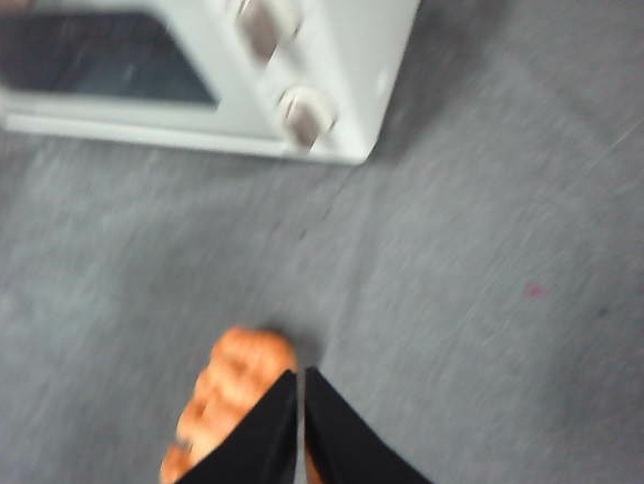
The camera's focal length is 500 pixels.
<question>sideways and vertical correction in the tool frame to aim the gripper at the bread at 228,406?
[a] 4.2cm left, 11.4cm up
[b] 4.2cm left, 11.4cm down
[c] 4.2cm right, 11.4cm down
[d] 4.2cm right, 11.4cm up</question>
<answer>[b] 4.2cm left, 11.4cm down</answer>
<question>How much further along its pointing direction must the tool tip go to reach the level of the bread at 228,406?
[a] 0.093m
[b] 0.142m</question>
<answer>[b] 0.142m</answer>
